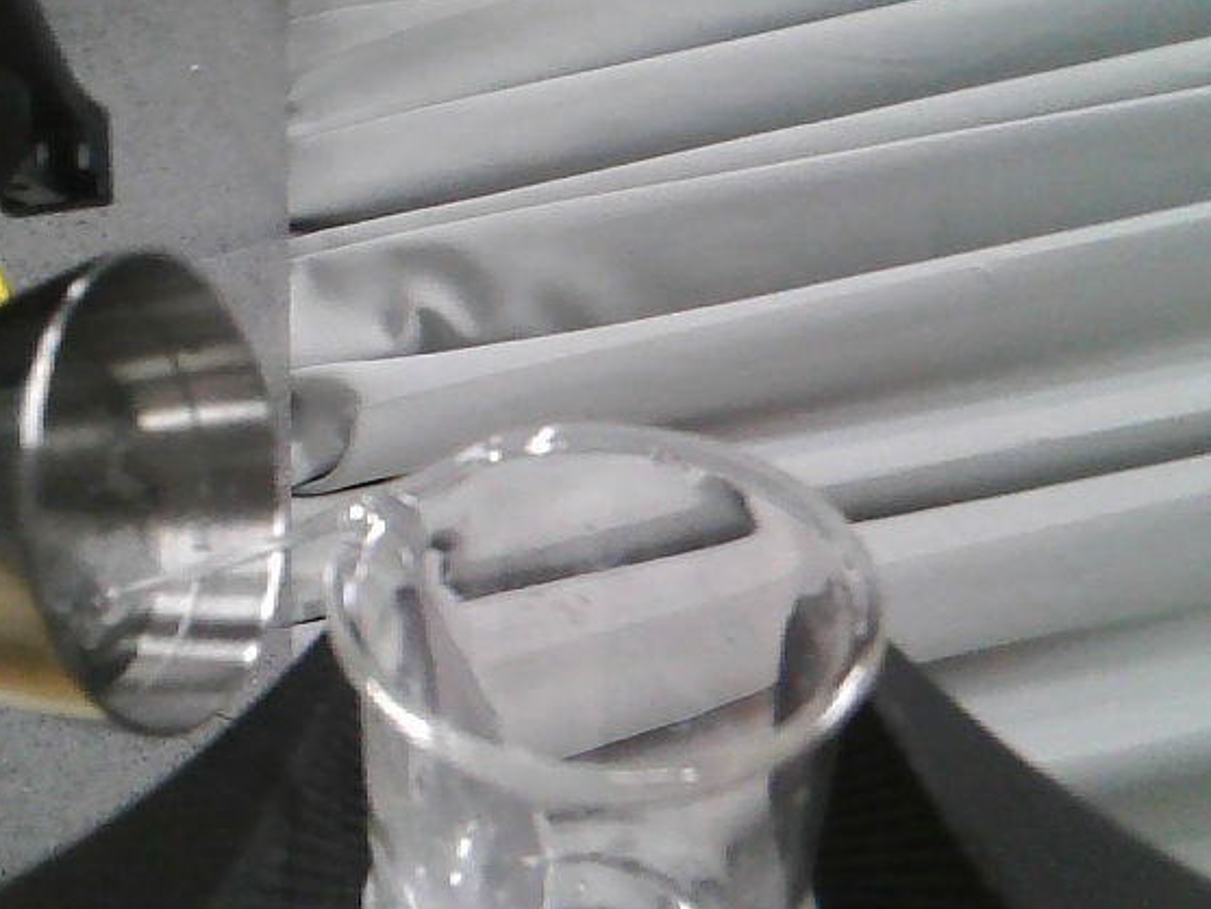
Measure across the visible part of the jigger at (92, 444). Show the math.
Physical size ≈ 3.7 cm
Edge pixels: (92, 262), (92, 714)
Apparent size = 714 - 262 = 452 px
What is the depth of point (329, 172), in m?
0.809
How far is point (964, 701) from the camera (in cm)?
59.2
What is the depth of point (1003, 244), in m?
0.721
